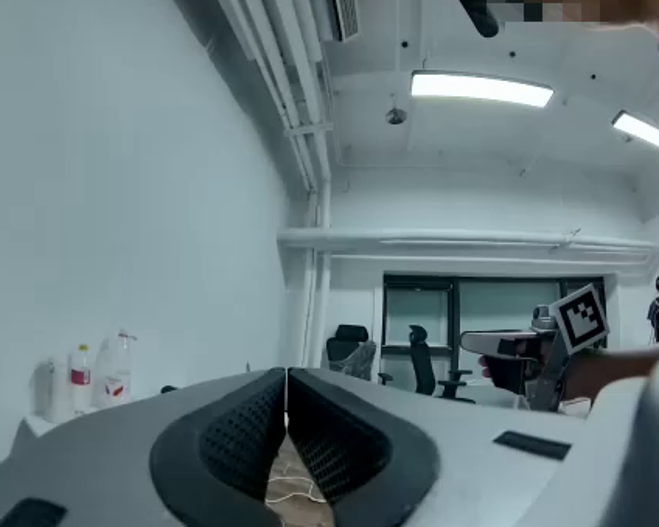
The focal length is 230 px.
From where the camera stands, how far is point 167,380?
2.966 feet

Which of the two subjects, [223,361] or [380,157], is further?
[380,157]

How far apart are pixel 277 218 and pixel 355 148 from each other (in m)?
1.42

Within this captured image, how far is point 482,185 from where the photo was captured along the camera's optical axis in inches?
107.47

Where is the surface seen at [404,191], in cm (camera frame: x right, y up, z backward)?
(91.7, 84.4, -274.7)

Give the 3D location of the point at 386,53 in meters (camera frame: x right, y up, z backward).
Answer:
(0.542, 1.706, -1.551)

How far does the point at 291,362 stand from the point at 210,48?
2.88 metres

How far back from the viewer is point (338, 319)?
2.59 meters

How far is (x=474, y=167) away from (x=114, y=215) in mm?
3638

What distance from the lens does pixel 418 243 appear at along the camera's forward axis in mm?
2301

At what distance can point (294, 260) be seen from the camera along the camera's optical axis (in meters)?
2.75

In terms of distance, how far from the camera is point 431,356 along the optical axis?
267.2 cm

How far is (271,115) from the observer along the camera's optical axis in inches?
81.32

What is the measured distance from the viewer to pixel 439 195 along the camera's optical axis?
2719 mm

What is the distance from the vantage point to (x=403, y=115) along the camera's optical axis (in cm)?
187.4

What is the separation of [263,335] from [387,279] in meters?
1.59

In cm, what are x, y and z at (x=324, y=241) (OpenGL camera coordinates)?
(-5.2, 22.3, -240.7)

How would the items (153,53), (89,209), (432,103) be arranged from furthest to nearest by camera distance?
(432,103)
(153,53)
(89,209)

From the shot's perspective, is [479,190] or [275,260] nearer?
[275,260]

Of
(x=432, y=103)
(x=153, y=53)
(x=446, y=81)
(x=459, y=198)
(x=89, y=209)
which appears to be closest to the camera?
(x=89, y=209)

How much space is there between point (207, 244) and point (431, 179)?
2678 mm

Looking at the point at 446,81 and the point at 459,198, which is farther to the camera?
the point at 459,198

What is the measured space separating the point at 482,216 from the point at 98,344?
345.0cm
